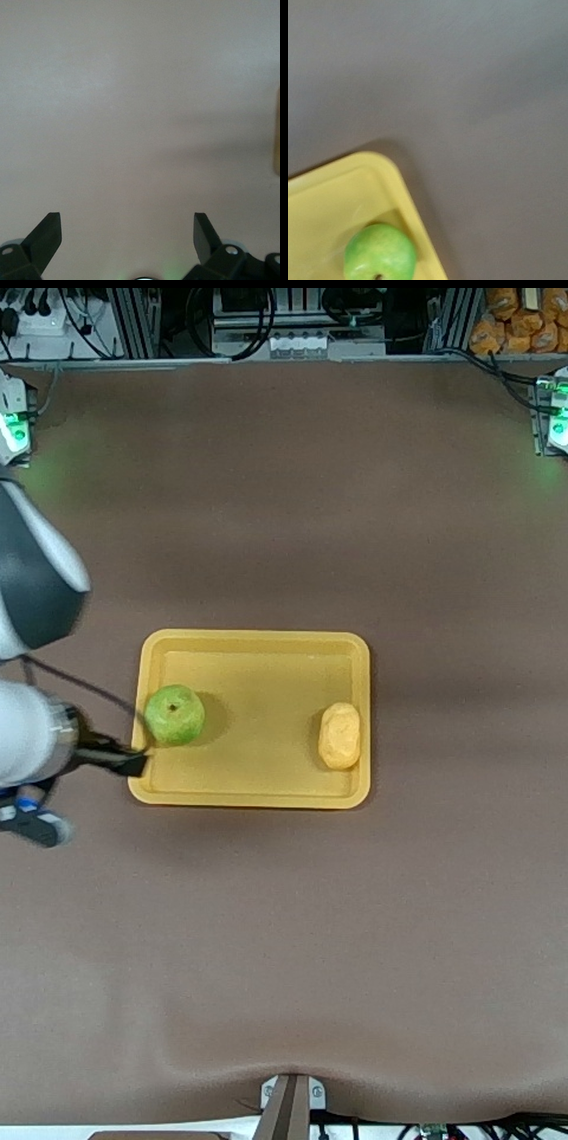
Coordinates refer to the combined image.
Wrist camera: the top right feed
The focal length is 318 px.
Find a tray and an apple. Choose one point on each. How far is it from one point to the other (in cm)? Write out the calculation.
Tray: pixel (382, 164), depth ≈ 32.2 cm
Apple: pixel (381, 260), depth ≈ 32.3 cm
Offset in the image plane ≈ 9.8 cm
Depth offset = 32.3 − 32.2 = 0.1 cm
Total distance = √(offset in the image plane² + depth offset²) = √(9.8² + 0.1²) = 9.8 cm
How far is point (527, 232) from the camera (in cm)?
39.0
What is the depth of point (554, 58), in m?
0.311
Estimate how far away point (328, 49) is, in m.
0.306
